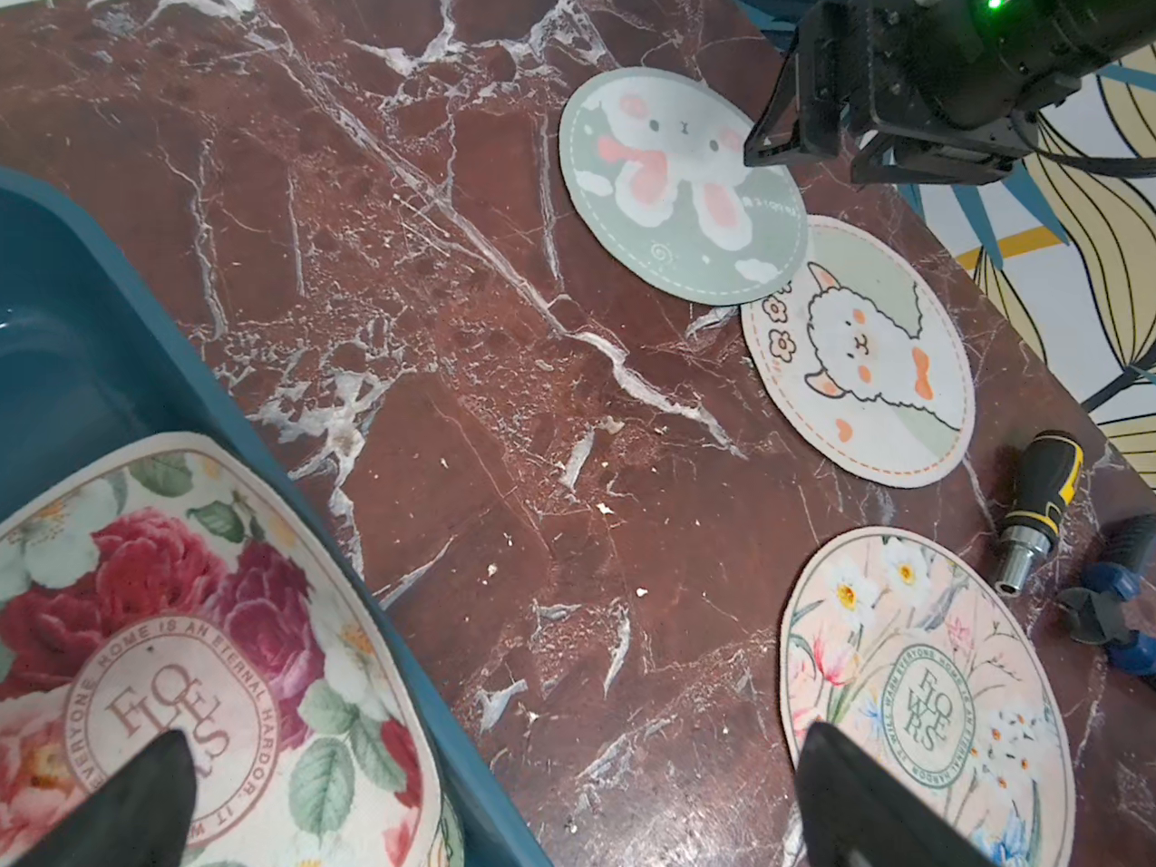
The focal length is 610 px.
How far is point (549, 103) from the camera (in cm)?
39.4
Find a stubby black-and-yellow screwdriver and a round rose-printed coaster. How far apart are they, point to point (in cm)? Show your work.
Stubby black-and-yellow screwdriver: pixel (1050, 465), depth ≈ 37.1 cm
Round rose-printed coaster: pixel (910, 662), depth ≈ 32.0 cm
Gap in the image plane ≈ 15.1 cm
Depth gap = 37.1 - 32.0 = 5.1 cm
Distance = √(gap in the image plane² + depth gap²) = √(15.1² + 5.1²) = 15.9 cm
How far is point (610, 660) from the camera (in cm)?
27.8
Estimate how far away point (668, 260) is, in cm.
37.2
